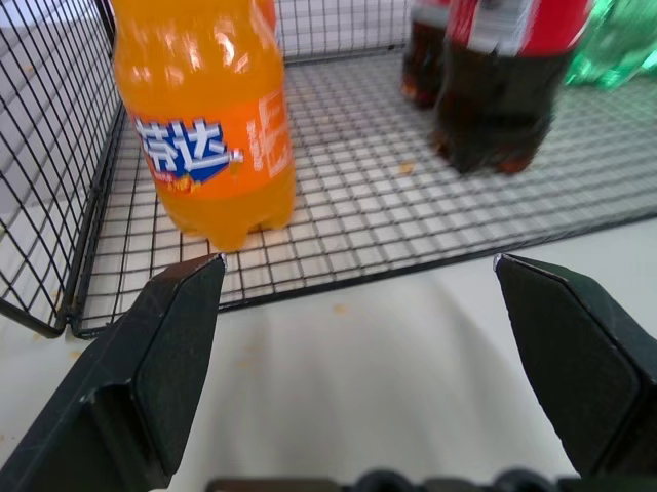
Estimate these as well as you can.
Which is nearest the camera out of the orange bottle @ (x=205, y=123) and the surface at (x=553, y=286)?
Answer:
The surface at (x=553, y=286).
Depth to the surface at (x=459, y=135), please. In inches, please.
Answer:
8.4 inches.
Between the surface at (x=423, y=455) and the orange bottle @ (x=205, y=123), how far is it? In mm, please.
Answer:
134 millimetres.
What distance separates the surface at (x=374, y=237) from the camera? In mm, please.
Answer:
198 millimetres.
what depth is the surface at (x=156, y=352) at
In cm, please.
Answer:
6.5 centimetres.
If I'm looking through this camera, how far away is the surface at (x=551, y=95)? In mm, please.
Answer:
195 millimetres.
